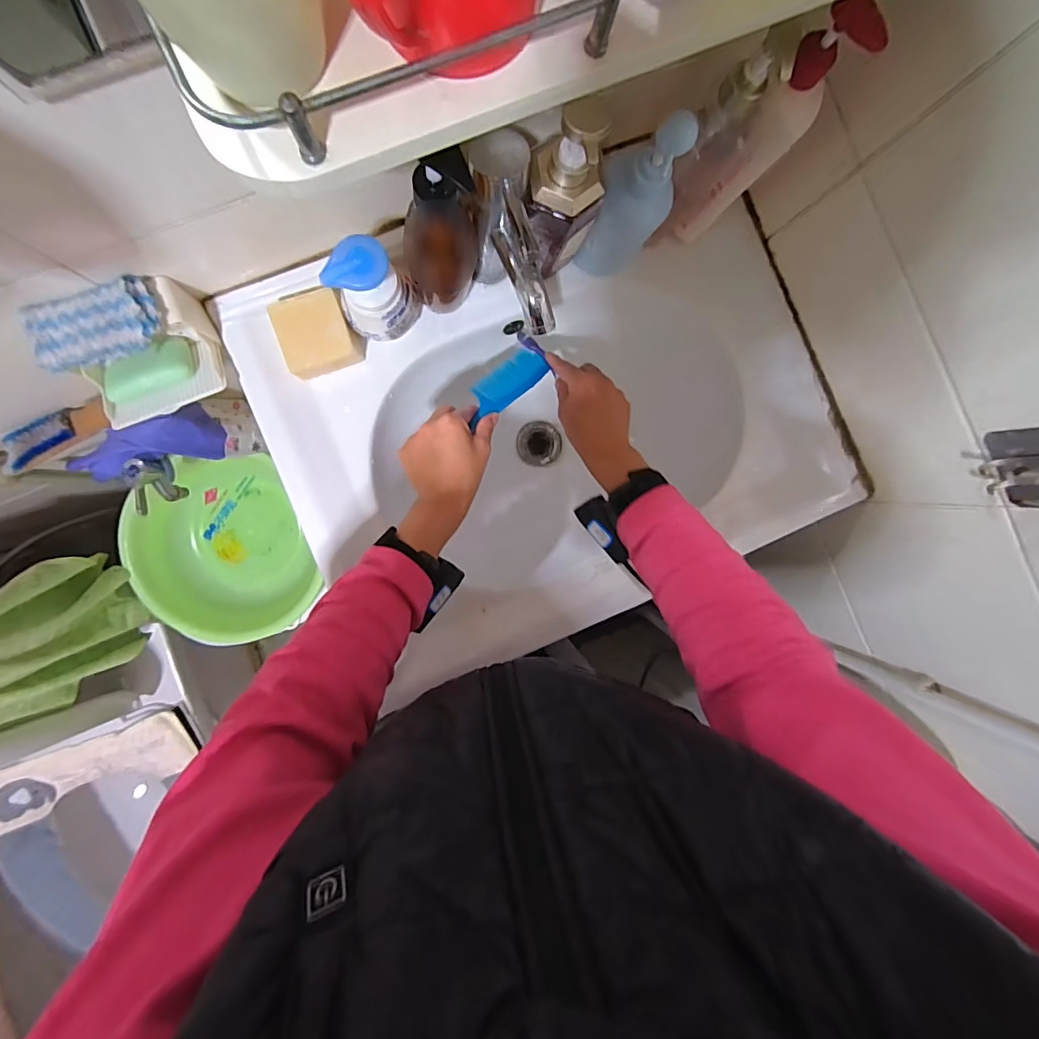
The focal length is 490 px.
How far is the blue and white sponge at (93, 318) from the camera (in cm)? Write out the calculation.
Endpoints: (32, 346), (161, 305)
True span ≈ 11.7 cm
Span in the image = √((161 - 32)² + (346 - 305)²) = 135 px
Distance = focal length · true span / span in the image = 490 · 11.7 / 135 = 42.5 cm
